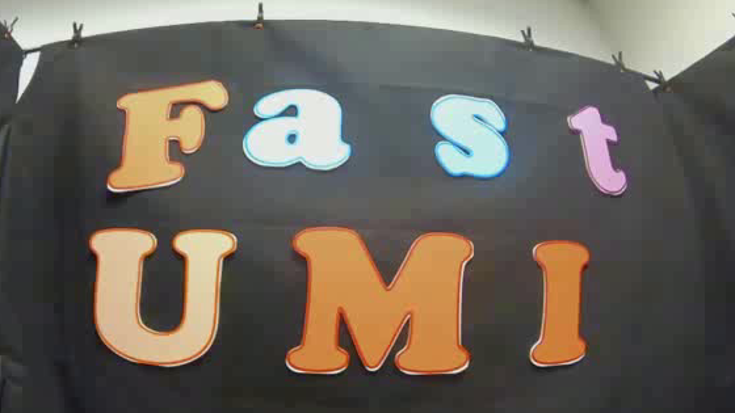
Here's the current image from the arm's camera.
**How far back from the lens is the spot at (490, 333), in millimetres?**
784 mm.

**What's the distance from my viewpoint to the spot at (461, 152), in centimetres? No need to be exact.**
89 cm.

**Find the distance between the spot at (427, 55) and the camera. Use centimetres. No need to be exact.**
99 cm.

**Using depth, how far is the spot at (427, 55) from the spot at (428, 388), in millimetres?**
853 mm.

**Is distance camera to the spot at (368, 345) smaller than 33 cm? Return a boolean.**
False

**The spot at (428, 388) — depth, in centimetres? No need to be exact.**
75 cm.

